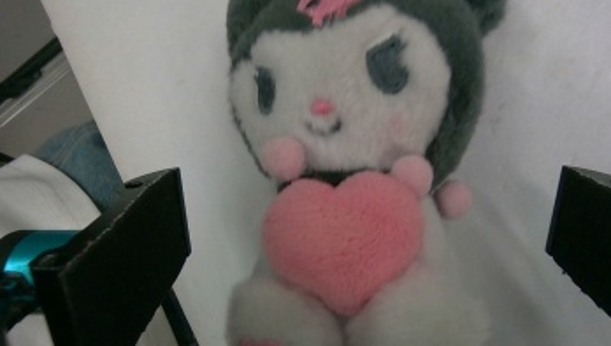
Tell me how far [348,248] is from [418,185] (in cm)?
2.0

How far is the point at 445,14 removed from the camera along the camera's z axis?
0.079 m

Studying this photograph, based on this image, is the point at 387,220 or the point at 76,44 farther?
the point at 76,44

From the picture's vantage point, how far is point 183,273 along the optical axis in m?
0.144

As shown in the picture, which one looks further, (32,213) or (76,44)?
(32,213)

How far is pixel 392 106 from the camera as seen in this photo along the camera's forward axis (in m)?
0.076

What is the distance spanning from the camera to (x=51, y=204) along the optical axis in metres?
0.236

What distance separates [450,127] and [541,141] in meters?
0.043

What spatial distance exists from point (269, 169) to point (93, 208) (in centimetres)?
19.6

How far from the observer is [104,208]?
0.787 ft

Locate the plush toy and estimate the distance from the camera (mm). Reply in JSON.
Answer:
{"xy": [353, 123], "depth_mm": 78}

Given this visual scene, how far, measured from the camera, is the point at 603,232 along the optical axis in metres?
0.071

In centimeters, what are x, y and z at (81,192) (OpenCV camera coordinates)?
(-13.9, 1.2, 24.4)

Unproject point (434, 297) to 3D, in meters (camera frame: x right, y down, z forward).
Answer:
(0.024, 0.023, 0.070)

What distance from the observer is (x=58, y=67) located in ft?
4.377

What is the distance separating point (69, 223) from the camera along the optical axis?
226 mm

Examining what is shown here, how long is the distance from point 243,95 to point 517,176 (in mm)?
78

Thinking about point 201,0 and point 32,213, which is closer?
point 201,0
